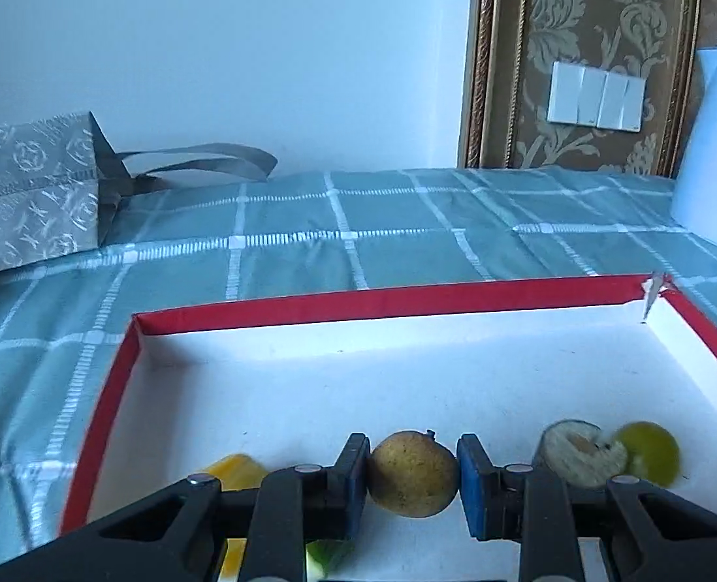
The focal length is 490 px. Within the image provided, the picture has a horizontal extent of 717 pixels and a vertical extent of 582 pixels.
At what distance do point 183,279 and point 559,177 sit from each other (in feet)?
1.508

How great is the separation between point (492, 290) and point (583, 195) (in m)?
0.328

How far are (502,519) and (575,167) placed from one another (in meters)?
0.704

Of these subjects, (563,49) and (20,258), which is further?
(563,49)

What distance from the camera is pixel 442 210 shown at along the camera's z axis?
0.456m

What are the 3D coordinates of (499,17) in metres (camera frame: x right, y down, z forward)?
(0.171, -0.358, 0.543)

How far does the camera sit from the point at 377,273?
13.62 inches

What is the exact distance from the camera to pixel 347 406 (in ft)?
0.749

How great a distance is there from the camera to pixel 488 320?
0.883ft

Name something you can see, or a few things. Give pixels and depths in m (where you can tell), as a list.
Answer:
- red tray (392, 297): 0.262 m
- grey bag (0, 192)
- small brown round fruit (412, 472): 0.125 m

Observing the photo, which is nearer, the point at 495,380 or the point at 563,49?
the point at 495,380

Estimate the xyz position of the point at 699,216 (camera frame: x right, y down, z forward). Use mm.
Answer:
(370, -91, 437)

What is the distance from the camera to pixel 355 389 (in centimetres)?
23.8

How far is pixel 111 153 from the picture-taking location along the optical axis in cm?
41.1

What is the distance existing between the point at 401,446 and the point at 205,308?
0.155 meters

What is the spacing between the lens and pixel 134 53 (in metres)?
0.542

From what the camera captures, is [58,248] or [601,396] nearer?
[601,396]

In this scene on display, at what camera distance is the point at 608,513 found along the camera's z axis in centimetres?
7.9
